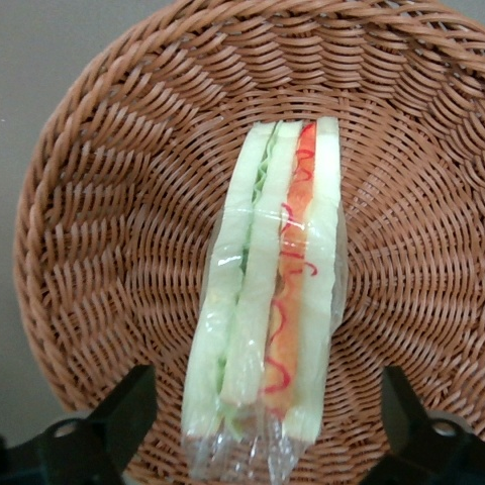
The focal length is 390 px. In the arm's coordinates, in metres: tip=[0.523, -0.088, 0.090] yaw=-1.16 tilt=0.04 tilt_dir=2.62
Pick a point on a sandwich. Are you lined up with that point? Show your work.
Sandwich: pixel (273, 292)
Spot straight below the gripper: (271, 373)
Error right in the image ≈ 0.003 m
Error up in the image ≈ 0.039 m
Image right, in the arm's axes = (cos(yaw), sin(yaw)) = (cos(-1.16), sin(-1.16)) = (0.399, -0.917)
Image up, in the arm's axes = (-sin(yaw), cos(yaw)) = (0.917, 0.399)
Move = error right × image right + error up × image up = 0.003 × (0.399, -0.917) + 0.039 × (0.917, 0.399) = (0.037, 0.013) m
Goal = tip + move = (0.523, -0.088) + (0.037, 0.013) = (0.560, -0.075) m
Distance to move = √(0.037² + 0.013²) = 0.039 m
Lined up (within 0.02 m)? 0.039 ≥ 0.02, so no
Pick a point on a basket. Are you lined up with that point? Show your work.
Basket: pixel (480, 252)
Spot straight below the gripper: (271, 373)
Error right in the image ≈ 0.116 m
Error up in the image ≈ 0.034 m
Image right, in the arm's axes = (cos(yaw), sin(yaw)) = (cos(-1.16), sin(-1.16)) = (0.399, -0.917)
Image up, in the arm's axes = (-sin(yaw), cos(yaw)) = (0.917, 0.399)
Move = error right × image right + error up × image up = 0.116 × (0.399, -0.917) + 0.034 × (0.917, 0.399) = (0.077, -0.093) m
Goal = tip + move = (0.523, -0.088) + (0.077, -0.093) = (0.600, -0.181) m
Distance to move = √(0.077² + (-0.093)²) = 0.121 m
Lined up (within 0.02 m)? 0.121 ≥ 0.02, so no
